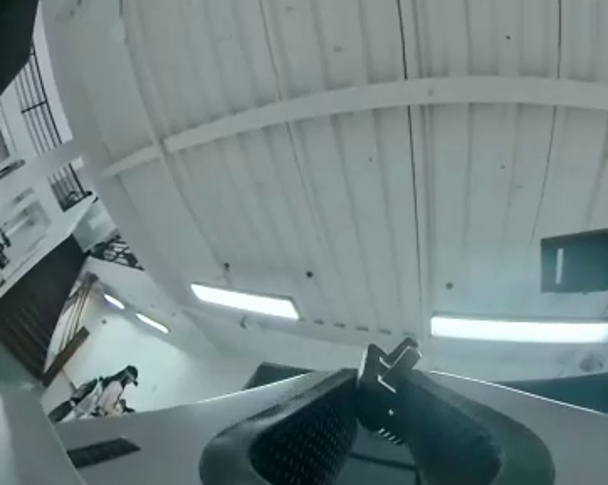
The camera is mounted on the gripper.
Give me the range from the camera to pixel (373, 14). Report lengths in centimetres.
93
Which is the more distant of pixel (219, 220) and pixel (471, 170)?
pixel (219, 220)
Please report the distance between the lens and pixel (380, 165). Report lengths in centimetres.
135
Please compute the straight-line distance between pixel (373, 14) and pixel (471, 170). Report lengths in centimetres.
93
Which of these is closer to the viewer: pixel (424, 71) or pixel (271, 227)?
pixel (424, 71)
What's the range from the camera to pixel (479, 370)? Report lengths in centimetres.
195
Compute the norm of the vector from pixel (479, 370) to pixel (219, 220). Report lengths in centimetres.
289
